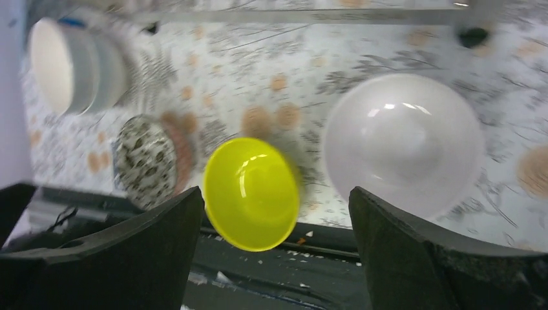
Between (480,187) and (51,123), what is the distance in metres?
0.71

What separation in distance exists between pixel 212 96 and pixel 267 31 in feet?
0.34

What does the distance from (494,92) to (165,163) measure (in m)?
0.37

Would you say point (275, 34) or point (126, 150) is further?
point (126, 150)

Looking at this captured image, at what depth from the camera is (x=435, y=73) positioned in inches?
9.04

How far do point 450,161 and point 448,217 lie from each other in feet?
0.16

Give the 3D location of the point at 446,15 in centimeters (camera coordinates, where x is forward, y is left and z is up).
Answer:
(22.2, -13.6, 11.5)

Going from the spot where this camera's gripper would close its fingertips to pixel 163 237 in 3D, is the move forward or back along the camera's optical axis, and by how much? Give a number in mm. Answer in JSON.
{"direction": "back", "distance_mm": 50}

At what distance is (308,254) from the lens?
30.5cm

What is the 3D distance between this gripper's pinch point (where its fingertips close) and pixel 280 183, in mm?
155

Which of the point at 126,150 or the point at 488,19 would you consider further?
the point at 126,150

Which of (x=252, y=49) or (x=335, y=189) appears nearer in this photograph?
(x=335, y=189)

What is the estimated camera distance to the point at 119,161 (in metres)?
0.37

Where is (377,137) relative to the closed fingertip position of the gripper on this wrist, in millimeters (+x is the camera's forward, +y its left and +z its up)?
(108, -93, 37)

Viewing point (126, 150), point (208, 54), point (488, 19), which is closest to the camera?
point (488, 19)

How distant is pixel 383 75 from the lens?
245mm

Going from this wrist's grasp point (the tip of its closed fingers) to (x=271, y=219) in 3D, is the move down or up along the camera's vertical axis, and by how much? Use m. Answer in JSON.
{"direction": "down", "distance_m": 0.049}

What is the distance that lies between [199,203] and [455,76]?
21.9 centimetres

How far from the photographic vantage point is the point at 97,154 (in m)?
0.49

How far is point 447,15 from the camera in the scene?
0.22 metres

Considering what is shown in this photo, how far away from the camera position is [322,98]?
0.917ft

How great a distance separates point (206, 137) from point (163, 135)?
0.06 meters

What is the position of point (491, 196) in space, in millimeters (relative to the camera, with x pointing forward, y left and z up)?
(220, -171, -30)

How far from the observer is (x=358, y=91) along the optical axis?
261 mm

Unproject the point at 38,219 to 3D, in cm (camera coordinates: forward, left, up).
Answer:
(64.4, 55.5, -14.2)

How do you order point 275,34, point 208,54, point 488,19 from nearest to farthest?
point 488,19 → point 275,34 → point 208,54

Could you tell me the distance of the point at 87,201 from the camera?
0.53 metres
